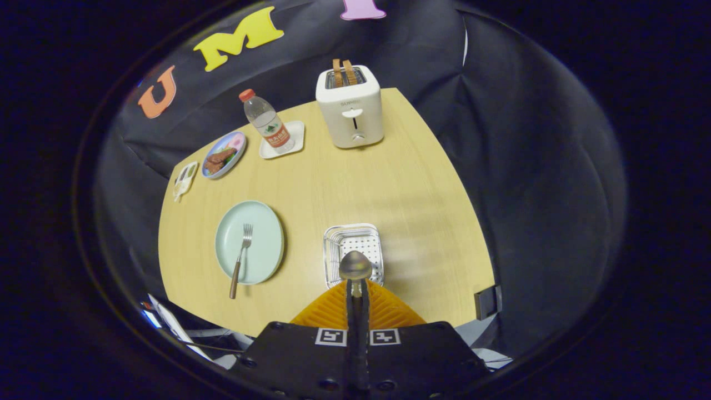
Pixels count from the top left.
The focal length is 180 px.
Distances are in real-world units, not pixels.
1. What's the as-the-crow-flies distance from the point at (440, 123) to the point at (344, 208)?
81.7 cm
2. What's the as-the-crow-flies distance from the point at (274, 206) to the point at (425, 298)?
37.7 cm
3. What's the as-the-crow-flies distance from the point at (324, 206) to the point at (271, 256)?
16.3 cm
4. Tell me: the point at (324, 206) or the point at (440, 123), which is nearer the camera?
the point at (324, 206)
